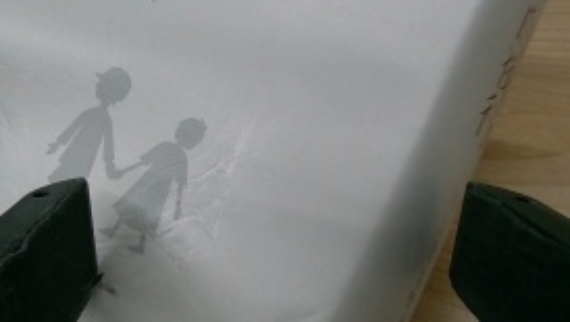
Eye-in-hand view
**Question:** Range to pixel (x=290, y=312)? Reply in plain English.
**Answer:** The range from the camera to pixel (x=290, y=312) is 9.1 cm.

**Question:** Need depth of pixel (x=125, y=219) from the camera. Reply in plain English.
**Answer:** The camera's distance to pixel (x=125, y=219) comes out to 10.0 cm.

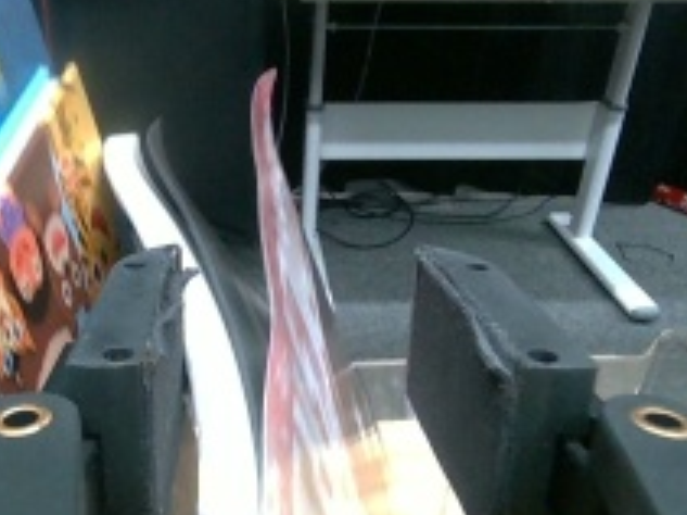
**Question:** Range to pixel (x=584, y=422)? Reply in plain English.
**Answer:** The range from the camera to pixel (x=584, y=422) is 7.6 cm.

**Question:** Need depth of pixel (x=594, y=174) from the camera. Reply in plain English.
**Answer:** The camera's distance to pixel (x=594, y=174) comes out to 192.0 cm.

